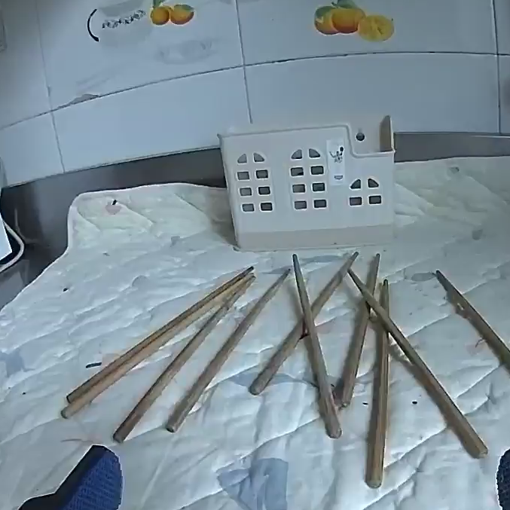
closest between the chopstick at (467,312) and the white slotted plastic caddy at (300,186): The chopstick.
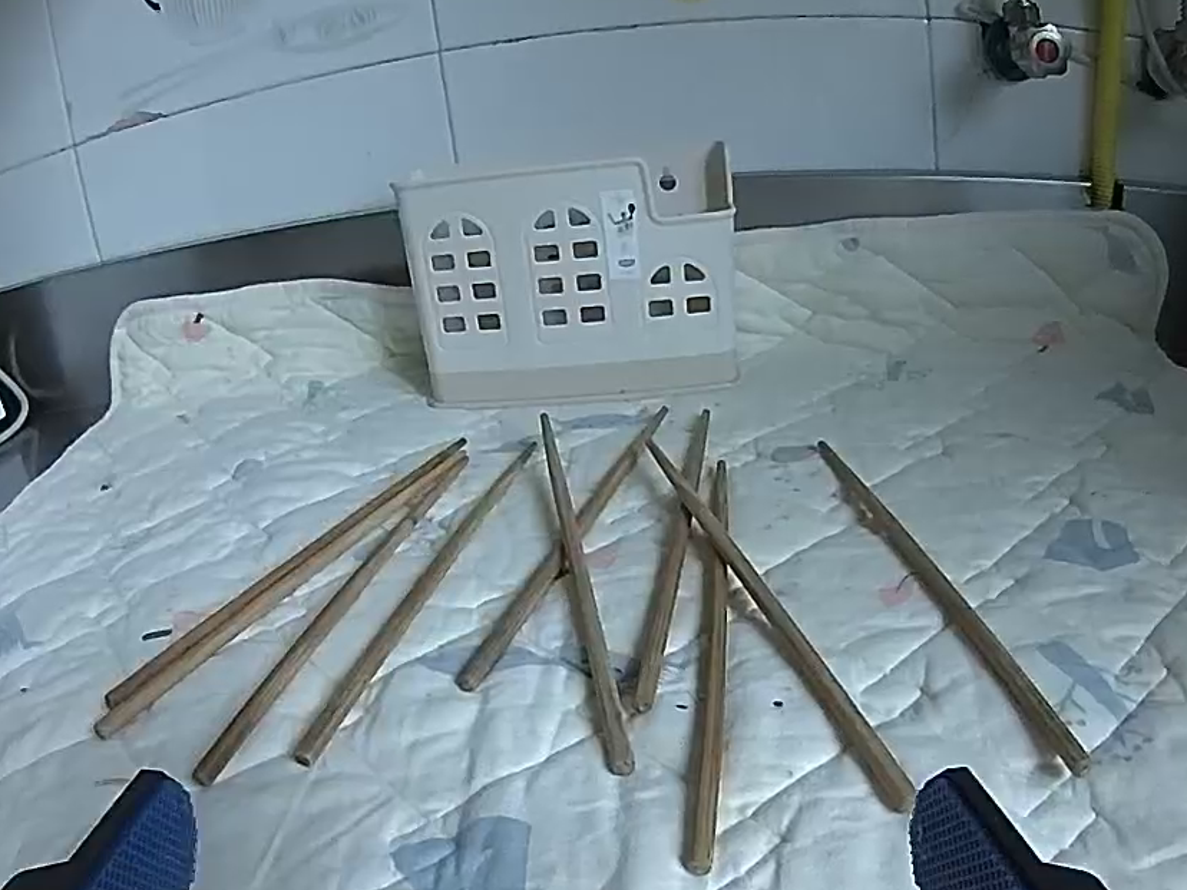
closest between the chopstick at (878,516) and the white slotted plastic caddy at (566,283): The chopstick.
